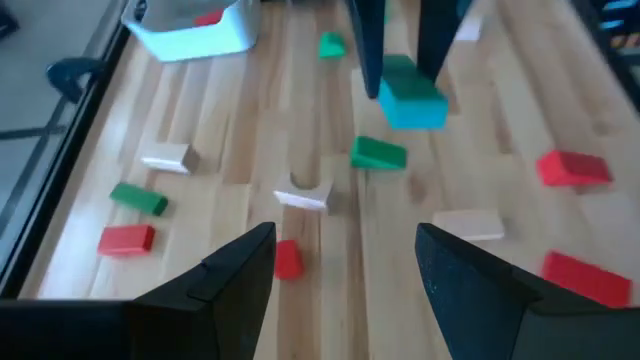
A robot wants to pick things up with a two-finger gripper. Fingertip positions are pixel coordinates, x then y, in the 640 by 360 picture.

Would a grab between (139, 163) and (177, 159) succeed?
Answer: No

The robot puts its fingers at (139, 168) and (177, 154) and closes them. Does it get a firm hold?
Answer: No

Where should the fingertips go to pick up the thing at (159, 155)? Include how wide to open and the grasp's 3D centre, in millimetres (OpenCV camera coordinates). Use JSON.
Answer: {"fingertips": [[172, 184], [198, 141]], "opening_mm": 68, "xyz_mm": [-179, -27, 426]}

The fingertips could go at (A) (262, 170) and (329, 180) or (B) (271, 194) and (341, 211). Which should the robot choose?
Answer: B

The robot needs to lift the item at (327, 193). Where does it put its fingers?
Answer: [[271, 200], [344, 192]]

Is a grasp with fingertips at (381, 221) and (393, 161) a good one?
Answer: No

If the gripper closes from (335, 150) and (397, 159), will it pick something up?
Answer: No

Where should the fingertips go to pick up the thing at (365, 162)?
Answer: [[374, 174], [380, 137]]

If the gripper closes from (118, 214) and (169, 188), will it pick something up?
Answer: Yes

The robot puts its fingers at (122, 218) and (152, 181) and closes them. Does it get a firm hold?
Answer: Yes

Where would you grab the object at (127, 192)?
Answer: [[129, 216], [150, 185]]

